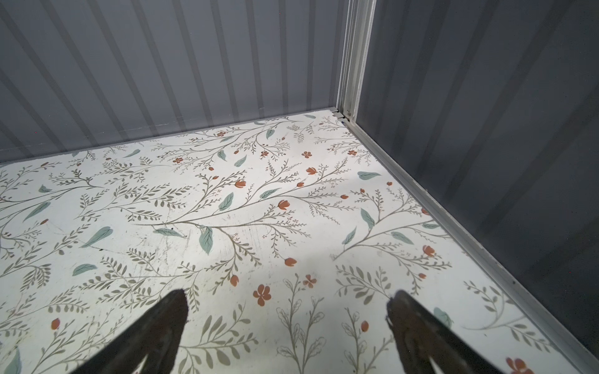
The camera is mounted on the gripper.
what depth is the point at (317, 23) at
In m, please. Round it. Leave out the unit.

0.39

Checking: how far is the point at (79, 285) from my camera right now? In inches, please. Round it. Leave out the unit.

8

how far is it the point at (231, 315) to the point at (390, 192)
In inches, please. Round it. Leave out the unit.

9

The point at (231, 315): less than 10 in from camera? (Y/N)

Y

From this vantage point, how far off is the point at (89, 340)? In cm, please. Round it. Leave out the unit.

17

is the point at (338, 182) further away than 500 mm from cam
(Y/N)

N

